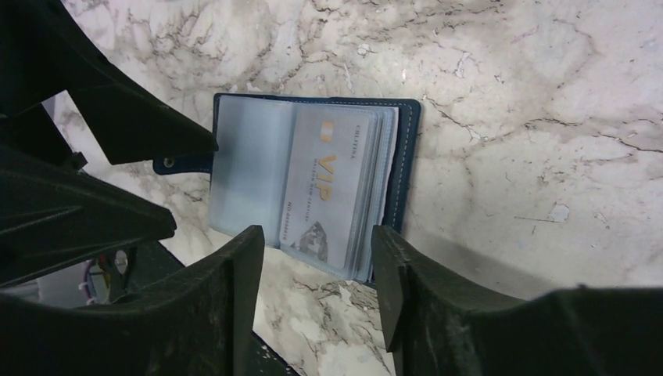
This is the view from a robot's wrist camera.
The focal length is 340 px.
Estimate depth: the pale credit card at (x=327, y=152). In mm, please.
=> Close to 196 mm.
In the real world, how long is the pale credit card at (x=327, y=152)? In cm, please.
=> Roughly 8.9 cm at its longest.
